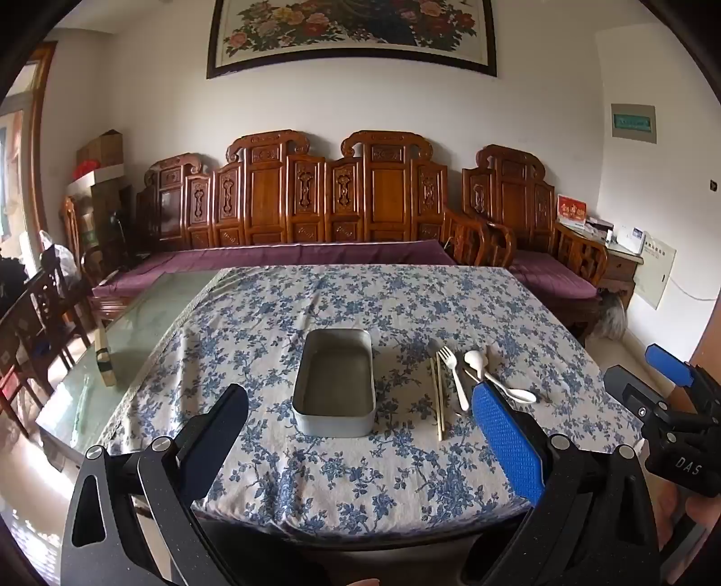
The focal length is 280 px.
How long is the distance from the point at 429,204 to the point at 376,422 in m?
1.369

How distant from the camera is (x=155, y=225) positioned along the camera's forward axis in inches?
58.10

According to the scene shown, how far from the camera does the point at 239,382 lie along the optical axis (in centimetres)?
47.5

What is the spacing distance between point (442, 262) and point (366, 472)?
111.2 cm

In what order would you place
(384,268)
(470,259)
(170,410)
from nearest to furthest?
(170,410)
(384,268)
(470,259)

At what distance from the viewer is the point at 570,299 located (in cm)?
105.4

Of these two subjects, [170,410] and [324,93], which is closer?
[170,410]

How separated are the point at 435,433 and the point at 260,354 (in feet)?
1.228

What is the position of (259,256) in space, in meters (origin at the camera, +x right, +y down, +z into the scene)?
(-0.520, -0.259, 1.350)

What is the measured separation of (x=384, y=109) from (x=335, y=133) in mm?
322

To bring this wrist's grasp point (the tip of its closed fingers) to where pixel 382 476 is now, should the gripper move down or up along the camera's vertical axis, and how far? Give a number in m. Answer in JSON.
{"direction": "down", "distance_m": 0.196}

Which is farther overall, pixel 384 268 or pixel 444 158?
pixel 444 158

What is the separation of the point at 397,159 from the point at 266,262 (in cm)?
91.4

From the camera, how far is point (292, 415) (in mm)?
417

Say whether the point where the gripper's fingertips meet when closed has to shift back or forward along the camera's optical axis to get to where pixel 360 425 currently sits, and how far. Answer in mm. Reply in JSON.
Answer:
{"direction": "forward", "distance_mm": 238}

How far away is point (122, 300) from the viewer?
1.071 m

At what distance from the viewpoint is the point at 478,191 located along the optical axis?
1.456 meters

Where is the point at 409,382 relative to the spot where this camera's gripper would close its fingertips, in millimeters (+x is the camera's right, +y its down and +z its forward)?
(89, 102, 355)

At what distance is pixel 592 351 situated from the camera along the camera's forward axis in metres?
1.229

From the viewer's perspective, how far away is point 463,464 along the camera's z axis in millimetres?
336

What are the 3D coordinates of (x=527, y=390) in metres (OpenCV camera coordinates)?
(0.323, 0.161, 0.449)

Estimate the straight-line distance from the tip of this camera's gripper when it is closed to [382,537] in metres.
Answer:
0.295

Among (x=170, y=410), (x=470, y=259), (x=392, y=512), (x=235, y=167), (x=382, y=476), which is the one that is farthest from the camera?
(x=235, y=167)

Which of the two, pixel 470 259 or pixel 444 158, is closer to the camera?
pixel 470 259

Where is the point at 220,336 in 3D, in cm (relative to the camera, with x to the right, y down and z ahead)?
(-32.8, 6.8, 59.1)

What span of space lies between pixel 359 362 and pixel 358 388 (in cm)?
6.7

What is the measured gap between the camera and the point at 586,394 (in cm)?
41.5
